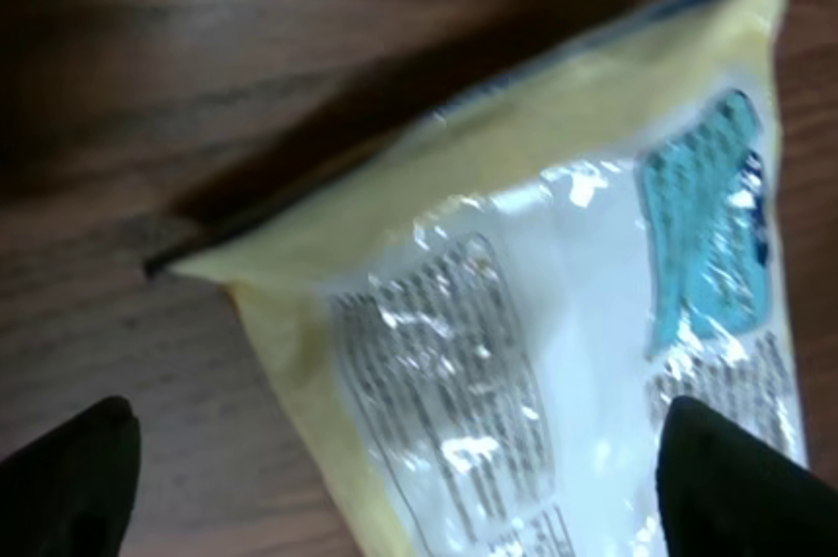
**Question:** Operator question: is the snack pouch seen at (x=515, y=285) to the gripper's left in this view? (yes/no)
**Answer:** No.

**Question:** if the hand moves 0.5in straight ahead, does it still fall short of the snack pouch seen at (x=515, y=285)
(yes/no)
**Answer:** Yes.

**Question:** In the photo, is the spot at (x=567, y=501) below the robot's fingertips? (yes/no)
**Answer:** Yes.

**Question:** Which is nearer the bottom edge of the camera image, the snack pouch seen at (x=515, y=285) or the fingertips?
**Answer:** The fingertips.

